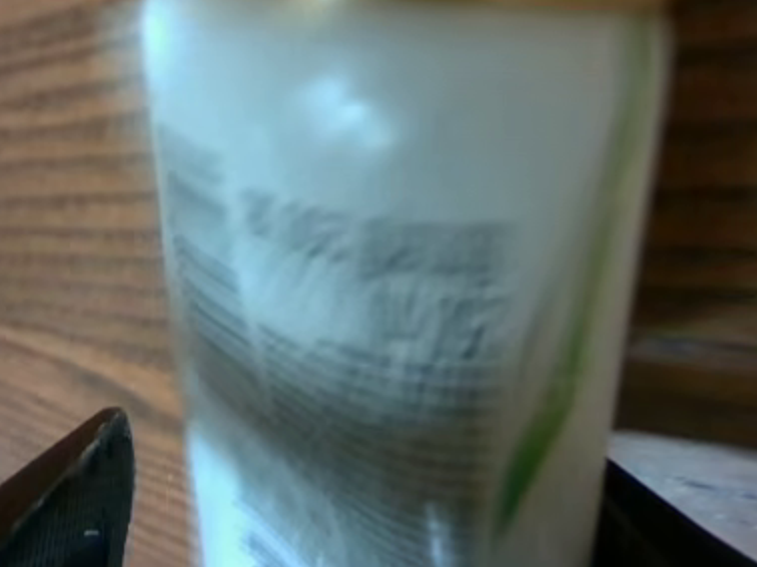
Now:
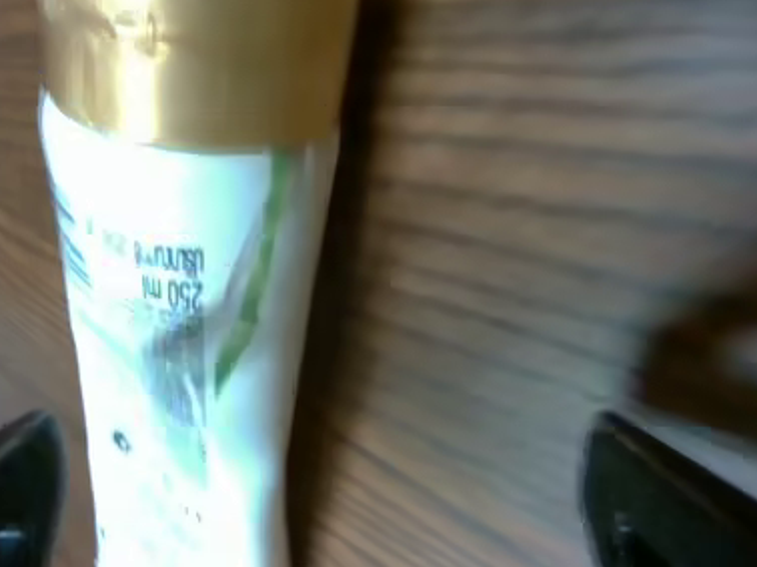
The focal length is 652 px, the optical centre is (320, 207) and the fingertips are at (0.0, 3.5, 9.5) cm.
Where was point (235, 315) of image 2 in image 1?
[548, 366]
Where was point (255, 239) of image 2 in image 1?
[591, 203]
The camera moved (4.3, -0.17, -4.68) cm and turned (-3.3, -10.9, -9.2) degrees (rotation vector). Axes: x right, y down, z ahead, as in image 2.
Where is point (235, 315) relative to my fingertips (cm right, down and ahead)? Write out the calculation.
Same point in image 1: (548, 366)
Lens distortion: small
Corrected for the turn = (548, 366) rotated by (3.3, 10.9, 9.2) degrees = (665, 386)
Disparity in x = 665 - 235 = 430 px
Pixels from centre = 665 - 320 = 345 px
Depth = (focal length * move right - pixels from centre * move ahead) / disparity = (652 * 4.3 - 345 * (-4.68)) / 430 = (2803.6 - (-1614.6)) / 430 = 4418.2 / 430 = 10.3 cm
Right of the camera = (x - centre x) * depth / focal length = (235 - 320) * 10.3 / 652 = -1.3 cm
Down from the camera = (y - centre y) * depth / focal length = (315 - 207) * 10.3 / 652 = 1.7 cm
From the fingertips = (right, down, depth) - fingertips = (-1.3, 1.7, 10.3) - (0.0, 3.5, 9.5) = (-1.3, -1.8, 0.8) cm
Between the fingers? maybe
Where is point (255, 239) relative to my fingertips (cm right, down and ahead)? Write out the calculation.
Same point in image 1: (591, 203)
Lens distortion: small
Corrected for the turn = (591, 203) rotated by (3.3, 10.9, 9.2) degrees = (750, 222)
Disparity in x = 750 - 255 = 495 px
Pixels from centre = 750 - 320 = 430 px
Depth = (focal length * move right - pixels from centre * move ahead) / disparity = (652 * 4.3 - 430 * (-4.68)) / 495 = (2803.6 - (-2012.4)) / 495 = 4816 / 495 = 9.7 cm
Right of the camera = (x - centre x) * depth / focal length = (255 - 320) * 9.7 / 652 = -1.0 cm
Down from the camera = (y - centre y) * depth / focal length = (239 - 207) * 9.7 / 652 = 0.5 cm
From the fingertips = (right, down, depth) - fingertips = (-1.0, 0.5, 9.7) - (0.0, 3.5, 9.5) = (-1.0, -3.0, 0.2) cm
Between the fingers? no
